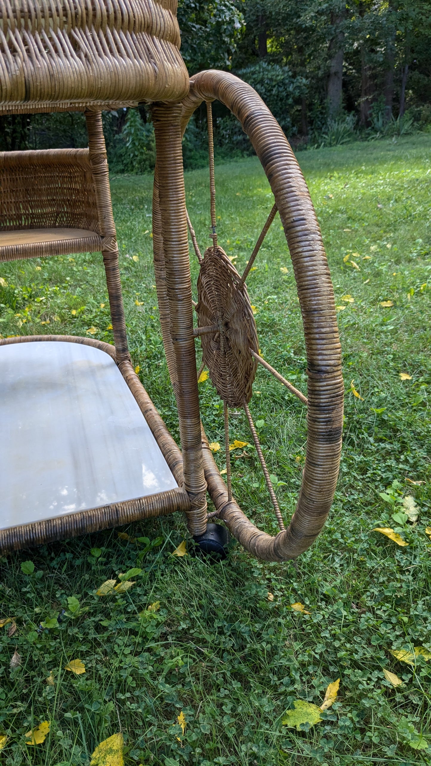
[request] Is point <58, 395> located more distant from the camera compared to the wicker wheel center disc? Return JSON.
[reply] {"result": true}
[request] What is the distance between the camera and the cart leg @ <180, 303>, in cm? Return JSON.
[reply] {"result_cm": 89.7}
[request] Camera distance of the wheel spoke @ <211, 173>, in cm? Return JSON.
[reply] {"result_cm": 99.4}
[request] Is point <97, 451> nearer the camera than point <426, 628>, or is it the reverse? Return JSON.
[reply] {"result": "point <426, 628>"}
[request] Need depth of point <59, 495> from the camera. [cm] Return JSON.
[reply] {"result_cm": 101.8}
